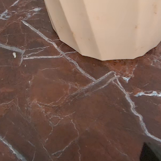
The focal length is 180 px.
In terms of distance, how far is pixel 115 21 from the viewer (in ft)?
0.504

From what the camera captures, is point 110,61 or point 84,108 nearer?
point 84,108

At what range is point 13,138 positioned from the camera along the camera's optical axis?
170mm

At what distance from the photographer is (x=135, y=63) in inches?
8.71

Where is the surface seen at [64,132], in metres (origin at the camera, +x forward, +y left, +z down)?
(0.177, 0.016, 0.044)

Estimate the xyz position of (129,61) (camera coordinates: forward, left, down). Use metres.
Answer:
(0.222, -0.057, -0.023)

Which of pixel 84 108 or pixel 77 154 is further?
pixel 84 108

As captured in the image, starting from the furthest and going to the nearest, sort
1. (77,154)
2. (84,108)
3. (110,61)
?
1. (110,61)
2. (84,108)
3. (77,154)

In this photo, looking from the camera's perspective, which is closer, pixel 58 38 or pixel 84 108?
pixel 84 108

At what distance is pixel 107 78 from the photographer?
209 millimetres

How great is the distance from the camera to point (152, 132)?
0.183 meters

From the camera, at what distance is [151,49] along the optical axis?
232mm

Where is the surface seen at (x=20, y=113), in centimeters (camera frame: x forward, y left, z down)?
(18.2, 6.2, 3.1)

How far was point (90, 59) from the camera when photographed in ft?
0.725

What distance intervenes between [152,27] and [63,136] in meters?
0.123

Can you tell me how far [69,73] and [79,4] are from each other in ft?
0.276

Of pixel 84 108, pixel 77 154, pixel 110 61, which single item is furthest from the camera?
pixel 110 61

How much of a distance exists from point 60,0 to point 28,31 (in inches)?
4.08

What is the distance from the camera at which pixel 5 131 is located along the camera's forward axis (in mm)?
173

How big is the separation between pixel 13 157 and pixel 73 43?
0.124m

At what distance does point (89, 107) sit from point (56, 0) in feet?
0.347

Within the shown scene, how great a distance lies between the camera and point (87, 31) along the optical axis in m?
0.172

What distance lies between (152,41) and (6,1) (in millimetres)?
233
